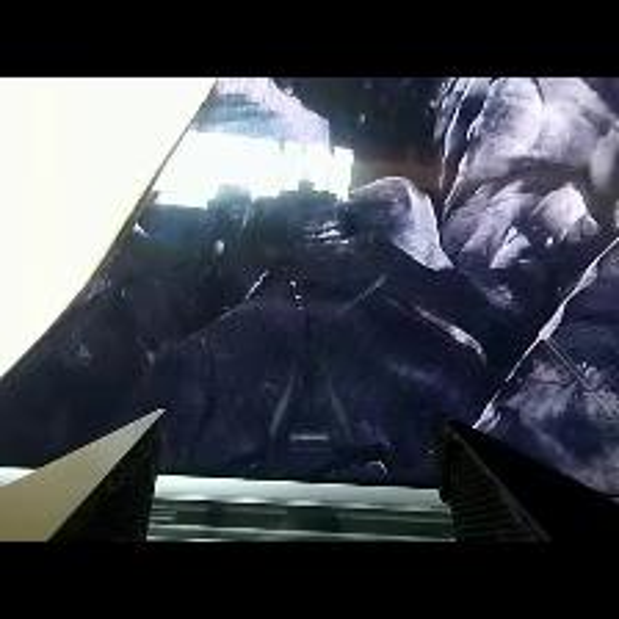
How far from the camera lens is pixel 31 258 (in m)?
0.288

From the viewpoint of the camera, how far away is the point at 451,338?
293 mm

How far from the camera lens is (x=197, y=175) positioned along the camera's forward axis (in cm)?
27.4

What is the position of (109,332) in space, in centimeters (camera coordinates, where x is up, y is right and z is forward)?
(-0.5, -8.2, 30.0)

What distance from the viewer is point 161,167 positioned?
27.3cm

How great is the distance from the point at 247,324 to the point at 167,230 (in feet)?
0.176

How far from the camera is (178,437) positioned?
1.039 ft

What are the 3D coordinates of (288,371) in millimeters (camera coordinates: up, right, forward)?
(-23, 0, 302)

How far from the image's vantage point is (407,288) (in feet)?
0.940

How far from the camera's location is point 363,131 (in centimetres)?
26.6

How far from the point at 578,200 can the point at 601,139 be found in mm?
25

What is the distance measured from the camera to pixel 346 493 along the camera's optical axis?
32.1 centimetres

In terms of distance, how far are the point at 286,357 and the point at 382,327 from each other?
45mm

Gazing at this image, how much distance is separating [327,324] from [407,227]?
0.055m

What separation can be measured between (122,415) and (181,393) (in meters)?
0.031

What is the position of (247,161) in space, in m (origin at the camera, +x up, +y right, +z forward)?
(0.065, -0.017, 0.271)

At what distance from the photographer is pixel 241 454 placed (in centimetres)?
31.7

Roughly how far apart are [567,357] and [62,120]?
0.237m
